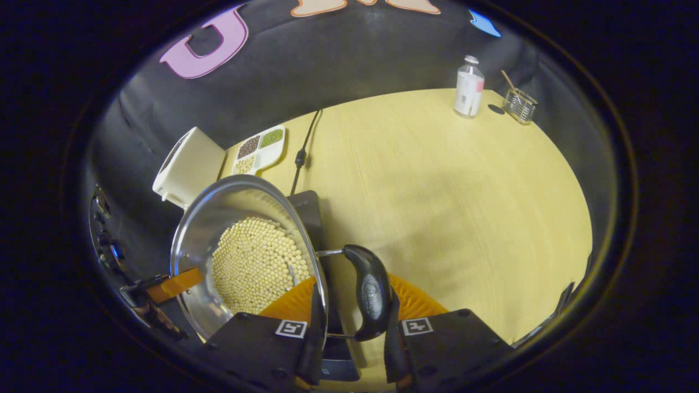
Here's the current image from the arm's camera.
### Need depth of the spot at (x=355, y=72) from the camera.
The spot at (x=355, y=72) sits about 34.7cm away.

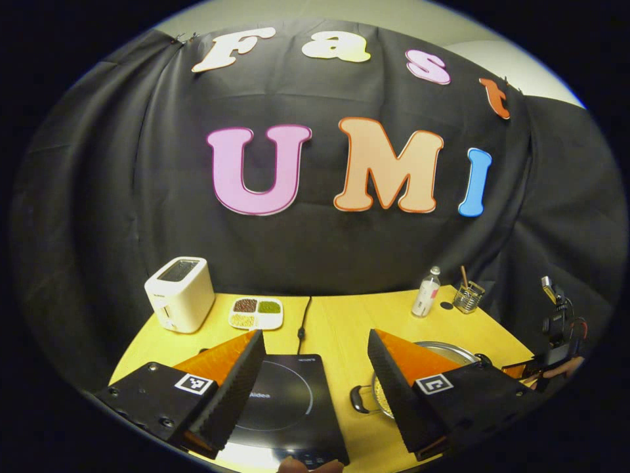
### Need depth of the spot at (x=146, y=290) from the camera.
The spot at (x=146, y=290) sits about 36.2cm away.

